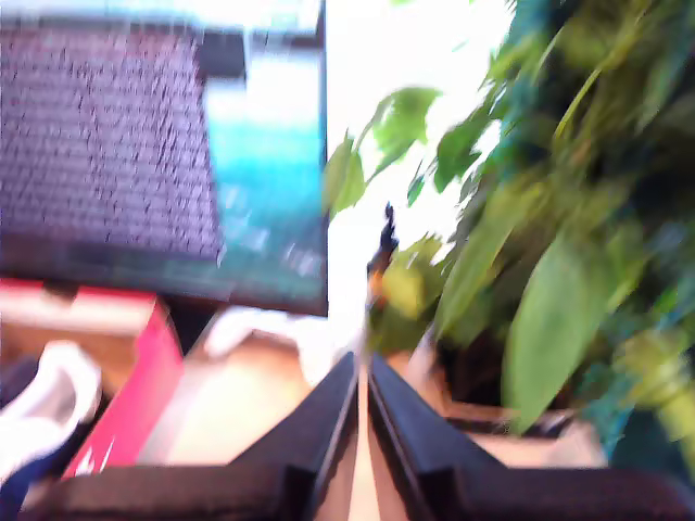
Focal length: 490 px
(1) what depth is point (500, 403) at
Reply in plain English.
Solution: Estimated at 19.7 inches.
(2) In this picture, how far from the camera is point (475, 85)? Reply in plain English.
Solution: It's 17.9 inches away.
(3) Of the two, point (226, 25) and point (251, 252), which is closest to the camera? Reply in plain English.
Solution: Point (226, 25).
